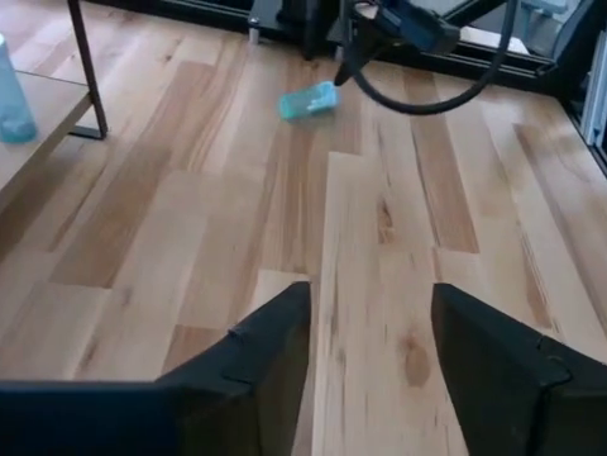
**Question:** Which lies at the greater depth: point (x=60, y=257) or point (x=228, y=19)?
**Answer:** Point (x=228, y=19)

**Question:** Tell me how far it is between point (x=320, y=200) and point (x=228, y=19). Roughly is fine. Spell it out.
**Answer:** Thirty centimetres

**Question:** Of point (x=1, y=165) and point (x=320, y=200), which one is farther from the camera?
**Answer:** Point (x=320, y=200)

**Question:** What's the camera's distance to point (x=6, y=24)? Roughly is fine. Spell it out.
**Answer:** Forty-five centimetres

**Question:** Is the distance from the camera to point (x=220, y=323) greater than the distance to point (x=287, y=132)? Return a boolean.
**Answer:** False

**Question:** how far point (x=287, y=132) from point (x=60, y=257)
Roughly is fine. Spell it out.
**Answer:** Twenty-two centimetres

